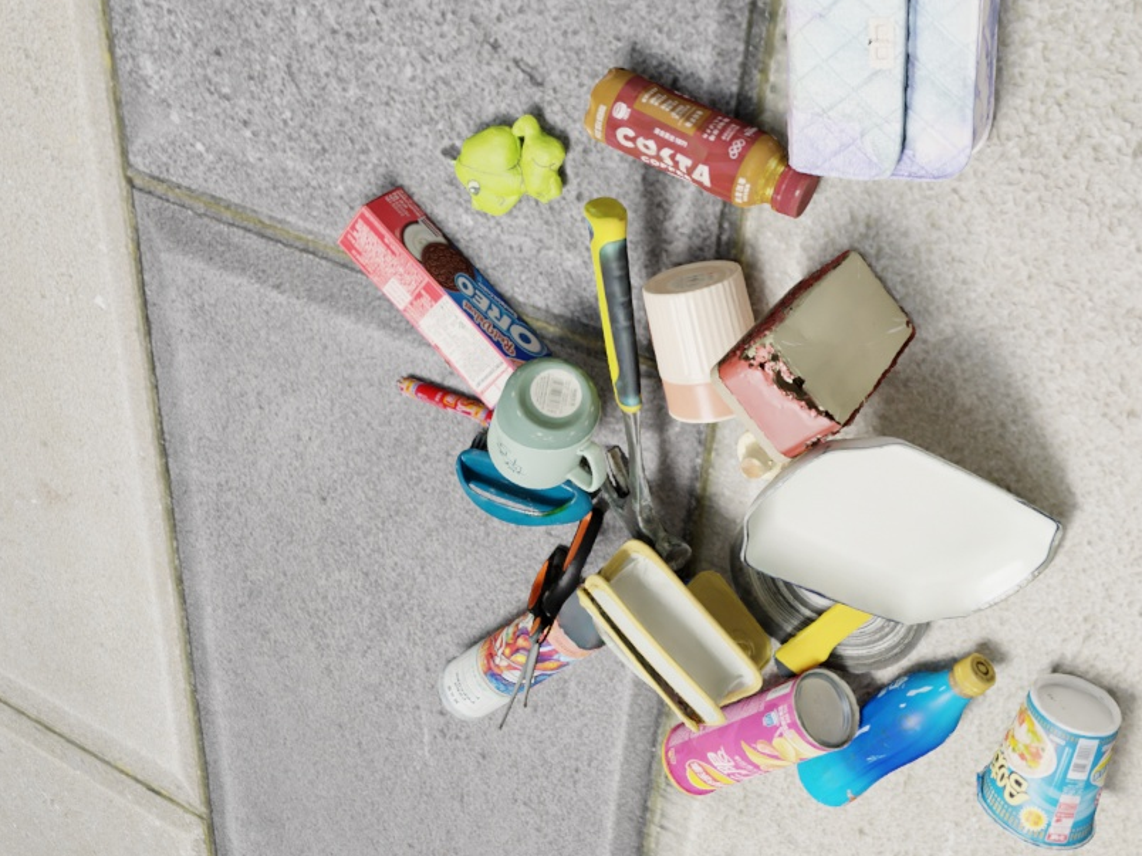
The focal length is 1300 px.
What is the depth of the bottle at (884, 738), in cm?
111.0
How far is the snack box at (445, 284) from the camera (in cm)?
114.7
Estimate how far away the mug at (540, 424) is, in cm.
107.9
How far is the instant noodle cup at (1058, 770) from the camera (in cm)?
103.0
